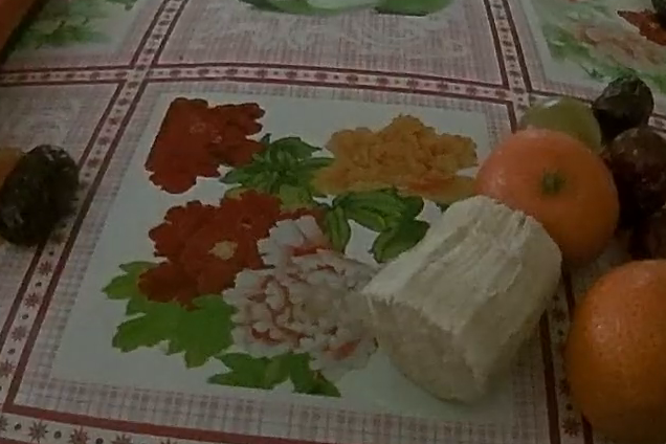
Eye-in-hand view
In physical terms, which is narrower: the white chunk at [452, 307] or the dark fruit at [34, 199]? -> dark fruit
Hey, how would you shift the dark fruit at [34, 199] so it ends up where the white chunk at [452, 307] is? Use the camera's left/right, up/down and forward/back. [centimeters] A rough figure will do. Use signs: + is right and up and forward. -> (9, -3, -4)
